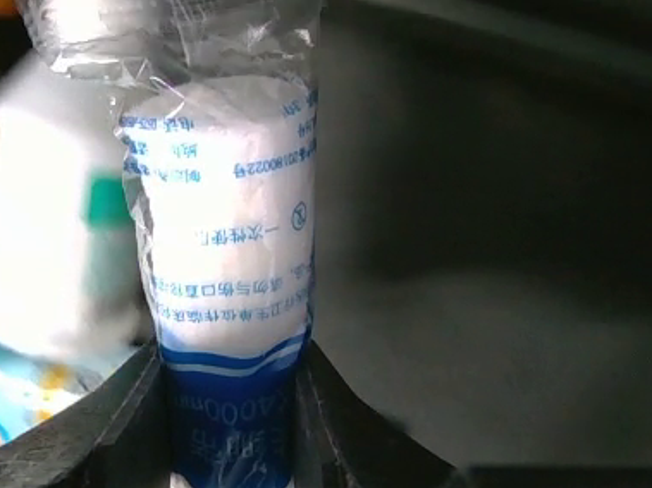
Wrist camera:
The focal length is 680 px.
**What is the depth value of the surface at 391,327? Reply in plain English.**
The surface at 391,327 is at a depth of 186 mm.

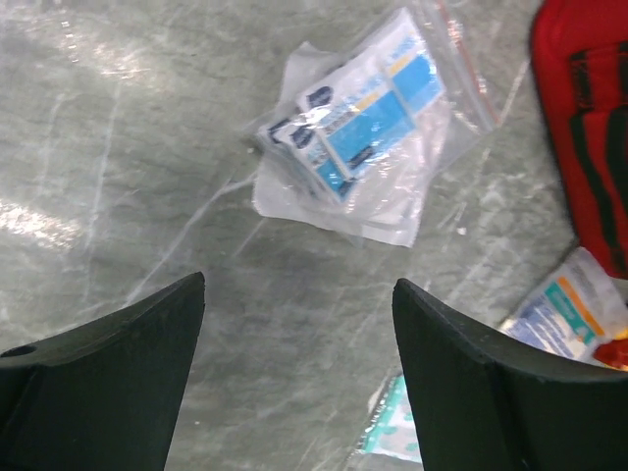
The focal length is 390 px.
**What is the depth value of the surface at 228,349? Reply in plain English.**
The surface at 228,349 is at a depth of 228 mm.

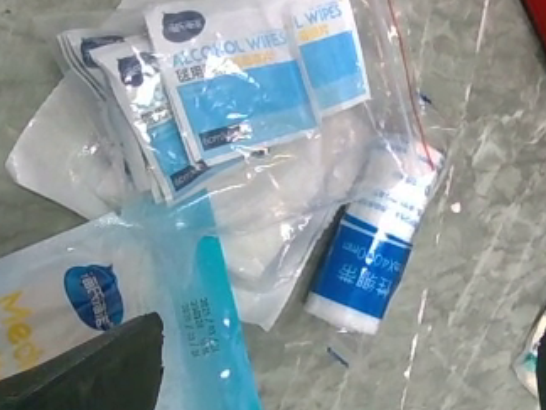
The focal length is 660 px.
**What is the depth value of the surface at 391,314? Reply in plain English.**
The surface at 391,314 is at a depth of 304 mm.

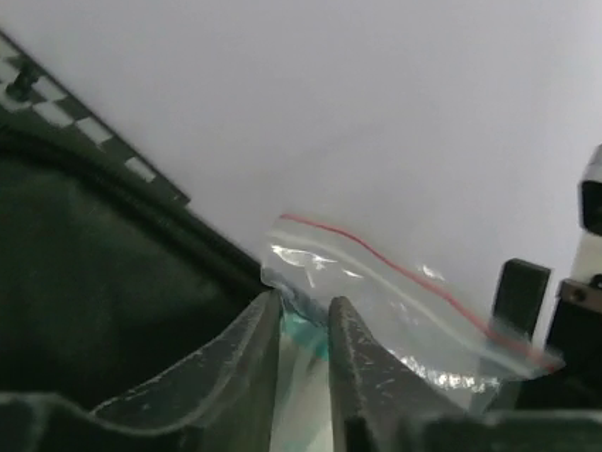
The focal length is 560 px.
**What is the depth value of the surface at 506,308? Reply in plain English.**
The surface at 506,308 is at a depth of 247 mm.

